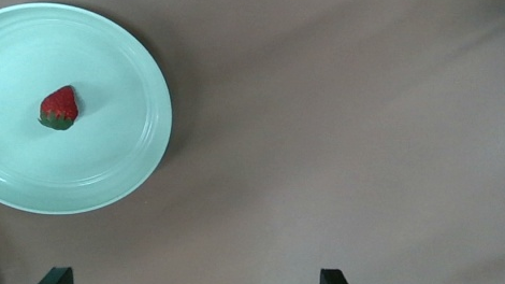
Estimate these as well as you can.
To move the pale mint-green plate at <19, 53> off the picture by the shortest route, should it be slid left or right?
a: right b: left

b

Does hugging the right side of the frame give more or less clearance from the pale mint-green plate at <19, 53> than hugging the left side?
a: more b: less

a

